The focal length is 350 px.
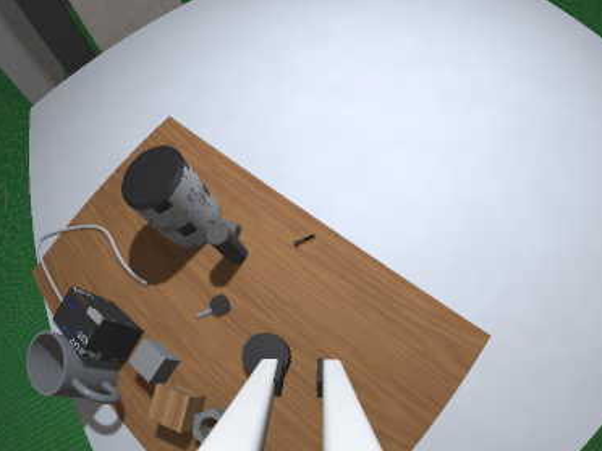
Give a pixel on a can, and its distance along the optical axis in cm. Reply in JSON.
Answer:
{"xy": [170, 196], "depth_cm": 31.6}

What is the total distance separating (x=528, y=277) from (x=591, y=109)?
0.316 meters

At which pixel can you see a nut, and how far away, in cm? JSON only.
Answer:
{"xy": [203, 422], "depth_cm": 31.2}

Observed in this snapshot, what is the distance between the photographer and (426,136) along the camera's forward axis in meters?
0.419

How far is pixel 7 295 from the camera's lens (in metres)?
1.489

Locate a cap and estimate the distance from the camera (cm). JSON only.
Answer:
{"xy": [264, 349], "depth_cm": 33.4}

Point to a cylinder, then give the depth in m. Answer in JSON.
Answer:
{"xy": [227, 243], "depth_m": 0.342}

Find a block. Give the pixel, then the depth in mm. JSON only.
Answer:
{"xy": [175, 406], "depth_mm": 299}

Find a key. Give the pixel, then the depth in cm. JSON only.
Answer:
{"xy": [217, 306], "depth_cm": 37.2}

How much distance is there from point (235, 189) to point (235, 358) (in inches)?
7.89

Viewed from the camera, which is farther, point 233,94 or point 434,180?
point 233,94

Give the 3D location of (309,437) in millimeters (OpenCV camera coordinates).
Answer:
(5, 207, 304)

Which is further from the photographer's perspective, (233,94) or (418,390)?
(233,94)

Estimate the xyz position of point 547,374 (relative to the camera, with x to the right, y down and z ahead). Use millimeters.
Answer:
(249, 159, 280)

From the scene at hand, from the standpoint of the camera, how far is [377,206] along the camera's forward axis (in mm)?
392

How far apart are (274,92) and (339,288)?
0.988 feet

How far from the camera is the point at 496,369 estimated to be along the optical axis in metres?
0.296

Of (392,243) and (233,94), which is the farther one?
(233,94)

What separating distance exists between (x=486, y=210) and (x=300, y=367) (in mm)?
266

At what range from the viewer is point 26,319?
1407 millimetres

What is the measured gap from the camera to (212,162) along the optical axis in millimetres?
457

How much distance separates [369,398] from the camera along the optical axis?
1.018 feet

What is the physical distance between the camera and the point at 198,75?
54.4 centimetres
